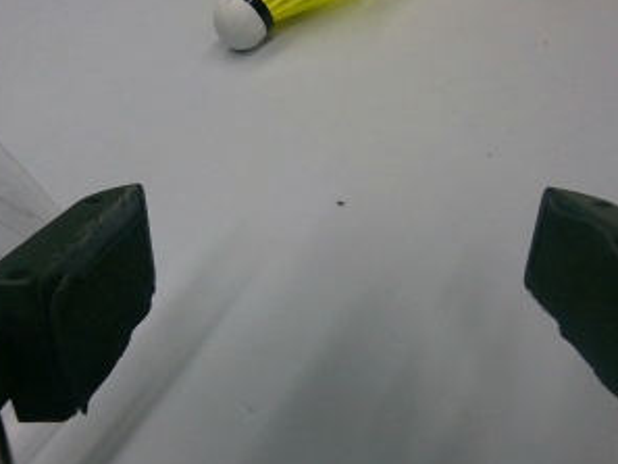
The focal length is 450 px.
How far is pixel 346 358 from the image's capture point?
131 mm

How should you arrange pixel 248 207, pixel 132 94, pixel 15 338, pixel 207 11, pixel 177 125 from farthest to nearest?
pixel 207 11 > pixel 132 94 > pixel 177 125 > pixel 248 207 > pixel 15 338

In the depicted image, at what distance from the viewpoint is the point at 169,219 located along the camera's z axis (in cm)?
17.3

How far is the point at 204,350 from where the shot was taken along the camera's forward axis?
0.455ft

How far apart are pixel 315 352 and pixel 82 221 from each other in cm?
7.7

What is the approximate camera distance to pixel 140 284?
9.3 cm

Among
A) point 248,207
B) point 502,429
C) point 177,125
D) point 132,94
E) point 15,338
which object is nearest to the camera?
point 15,338

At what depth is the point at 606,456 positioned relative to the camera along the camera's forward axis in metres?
0.108

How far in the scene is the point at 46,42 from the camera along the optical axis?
273mm

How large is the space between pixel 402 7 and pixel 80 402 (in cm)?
23.8

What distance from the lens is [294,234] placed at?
160 mm

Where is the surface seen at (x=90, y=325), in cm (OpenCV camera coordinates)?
(-3.6, 1.5, 7.5)

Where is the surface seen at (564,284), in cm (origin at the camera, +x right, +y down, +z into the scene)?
(4.7, 1.0, 8.3)

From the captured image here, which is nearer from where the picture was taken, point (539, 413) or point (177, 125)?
point (539, 413)

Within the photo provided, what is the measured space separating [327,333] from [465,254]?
0.168 ft

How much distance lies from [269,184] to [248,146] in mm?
24

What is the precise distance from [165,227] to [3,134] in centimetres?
12.1

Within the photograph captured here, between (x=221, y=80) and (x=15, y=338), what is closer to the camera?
(x=15, y=338)

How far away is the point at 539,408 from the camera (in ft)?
0.380

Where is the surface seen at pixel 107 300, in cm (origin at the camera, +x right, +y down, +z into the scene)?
(-3.6, 1.2, 8.0)

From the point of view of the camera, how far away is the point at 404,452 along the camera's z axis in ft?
0.375

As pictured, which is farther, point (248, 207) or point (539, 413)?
point (248, 207)

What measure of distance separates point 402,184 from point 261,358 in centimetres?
8.0
